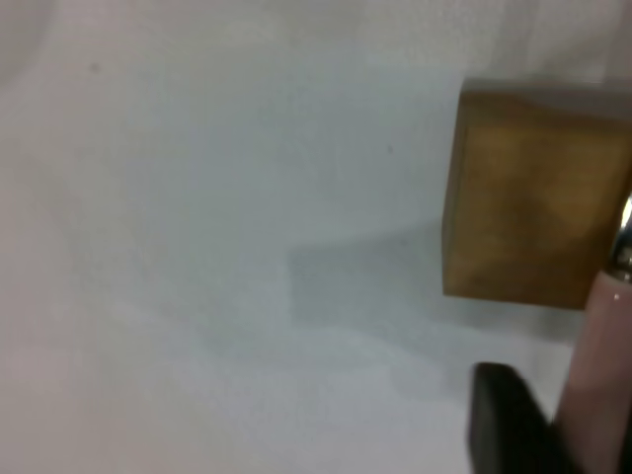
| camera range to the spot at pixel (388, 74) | 0.117 m |
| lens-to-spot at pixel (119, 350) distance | 0.163 m |
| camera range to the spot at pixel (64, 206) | 0.146 m |
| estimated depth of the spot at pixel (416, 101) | 0.118 m |
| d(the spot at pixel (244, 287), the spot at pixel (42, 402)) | 0.079 m |
